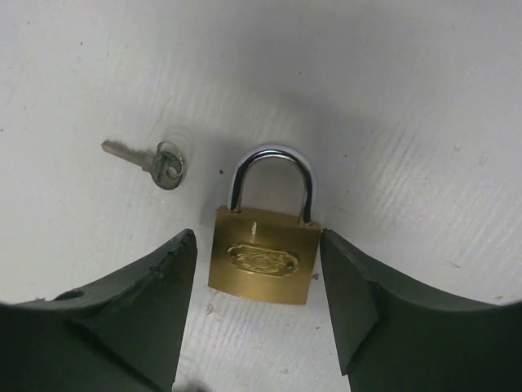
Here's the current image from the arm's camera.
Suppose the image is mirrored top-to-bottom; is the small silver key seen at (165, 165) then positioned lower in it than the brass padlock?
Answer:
yes
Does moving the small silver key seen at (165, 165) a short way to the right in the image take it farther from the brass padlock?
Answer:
no
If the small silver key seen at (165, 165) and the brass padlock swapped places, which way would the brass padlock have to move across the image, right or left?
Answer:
left
